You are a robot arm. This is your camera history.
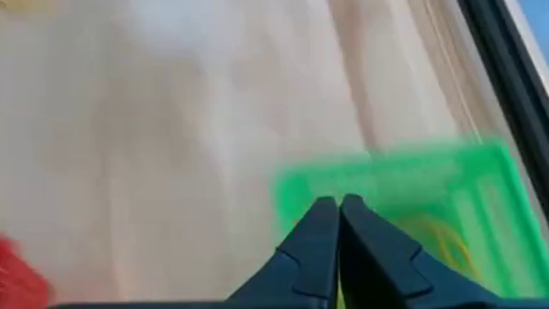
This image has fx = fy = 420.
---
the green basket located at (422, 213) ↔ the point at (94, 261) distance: 0.181 m
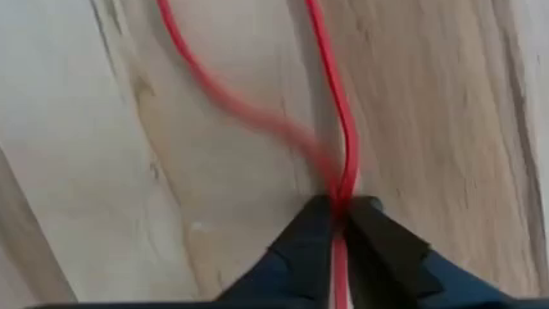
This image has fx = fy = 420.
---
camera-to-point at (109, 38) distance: 0.094 m
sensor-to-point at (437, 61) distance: 0.090 m
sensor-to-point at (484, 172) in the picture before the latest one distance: 0.201 m
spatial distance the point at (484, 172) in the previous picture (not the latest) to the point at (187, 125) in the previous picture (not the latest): 0.168 m
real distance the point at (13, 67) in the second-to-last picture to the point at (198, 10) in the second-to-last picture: 0.122 m
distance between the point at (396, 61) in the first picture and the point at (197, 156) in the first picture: 0.144 m
